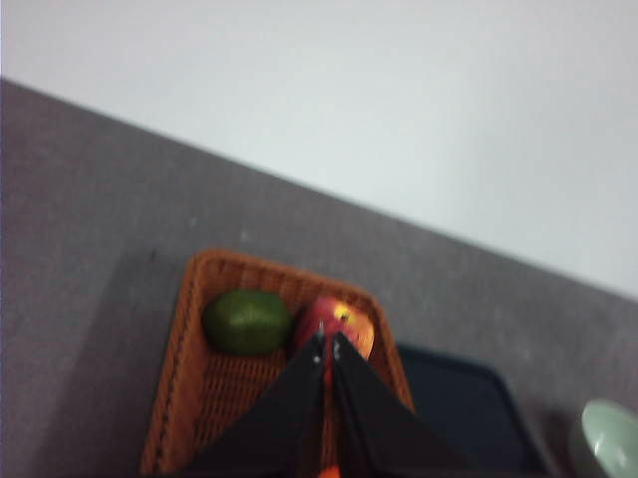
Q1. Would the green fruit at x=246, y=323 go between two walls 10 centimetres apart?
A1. Yep

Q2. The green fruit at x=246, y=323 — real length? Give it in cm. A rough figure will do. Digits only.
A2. 8

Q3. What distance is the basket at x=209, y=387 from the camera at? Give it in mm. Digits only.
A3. 366

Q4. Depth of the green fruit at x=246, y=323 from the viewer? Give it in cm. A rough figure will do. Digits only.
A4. 37

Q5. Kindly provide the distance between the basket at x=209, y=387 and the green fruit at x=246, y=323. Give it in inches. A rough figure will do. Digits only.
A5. 2

